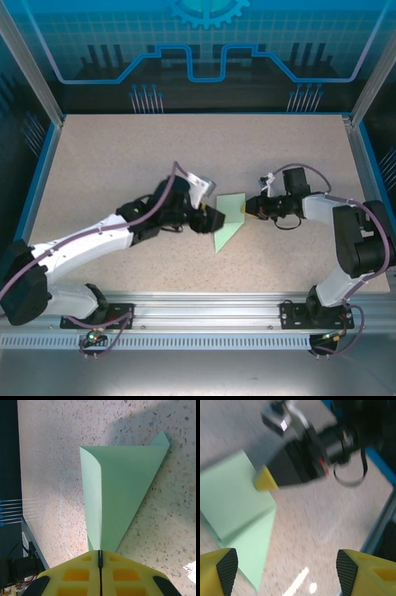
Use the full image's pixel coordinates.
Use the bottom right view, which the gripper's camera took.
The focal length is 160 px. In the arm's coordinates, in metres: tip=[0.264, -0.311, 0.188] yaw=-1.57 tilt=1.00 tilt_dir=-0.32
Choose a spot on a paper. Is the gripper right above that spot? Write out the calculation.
Paper: pixel (229, 499)
Going straight down, the gripper lands at: (234, 566)
Offset right in the image: about -0.027 m
Offset up in the image: about 0.088 m
Image right, in the arm's axes = (cos(yaw), sin(yaw)) = (cos(-1.57), sin(-1.57)) = (0.001, -1.000)
Image up, in the arm's axes = (-sin(yaw), cos(yaw)) = (1.000, 0.001)
Move = offset right * image right + offset up * image up = -0.027 * (0.001, -1.000) + 0.088 * (1.000, 0.001) = (0.088, 0.027) m
Target = tip + move = (0.264, -0.311) + (0.088, 0.027) = (0.352, -0.284) m
Length of the move = sqrt(0.088^2 + 0.027^2) = 0.092 m
Lined up (within 0.02 m)? 0.092 >= 0.02, so no
